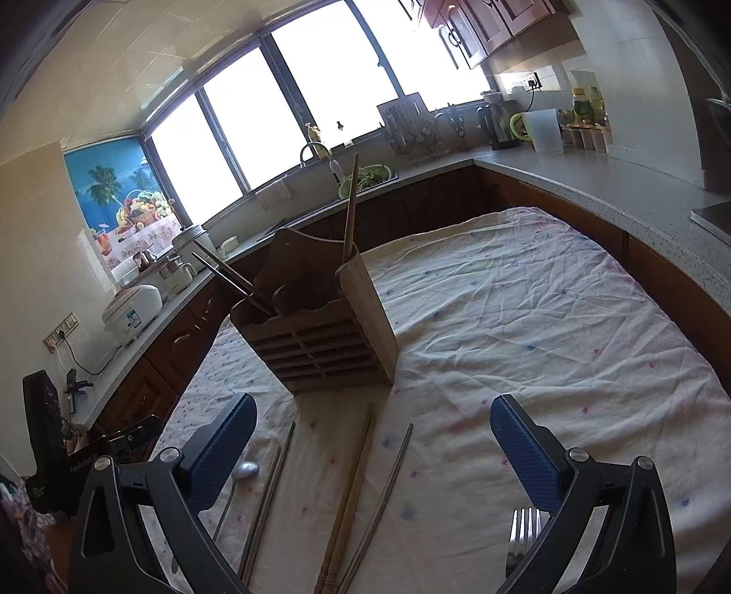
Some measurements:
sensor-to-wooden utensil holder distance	0.269 m
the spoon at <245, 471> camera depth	0.262 m
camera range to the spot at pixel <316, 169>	1.592 m
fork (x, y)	<523, 530>
